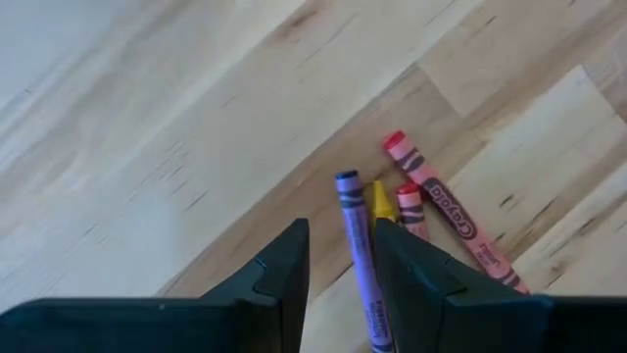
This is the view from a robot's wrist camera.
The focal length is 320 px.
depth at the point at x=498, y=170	126 millimeters.
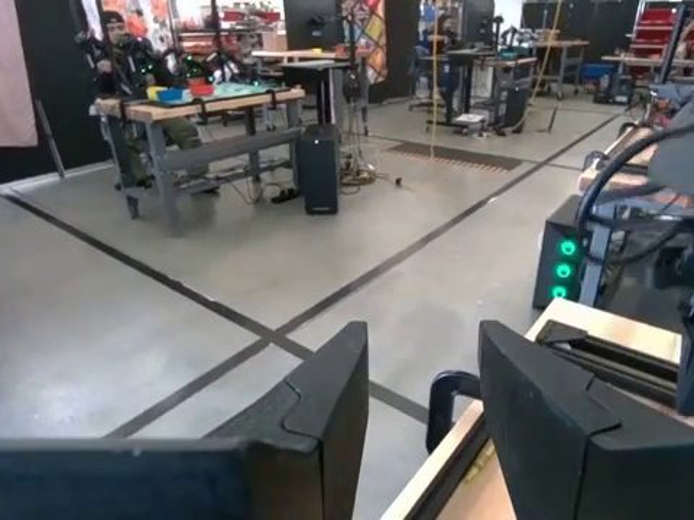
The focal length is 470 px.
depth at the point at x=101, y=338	2313 millimeters.
